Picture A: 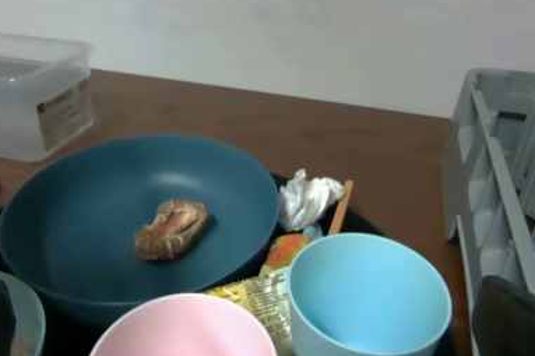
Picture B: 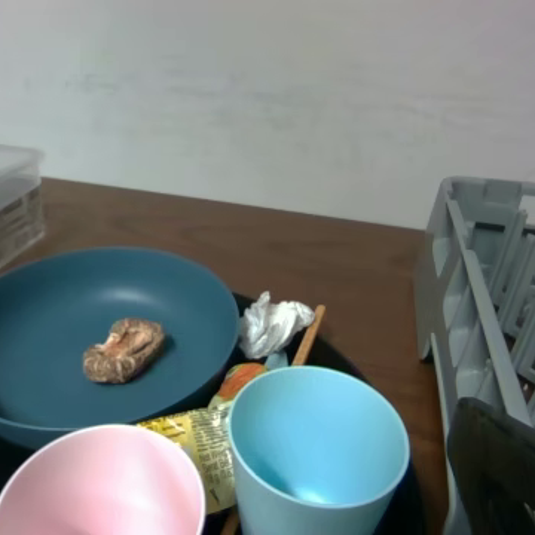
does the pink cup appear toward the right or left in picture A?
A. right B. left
B
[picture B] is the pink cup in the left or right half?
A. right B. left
B
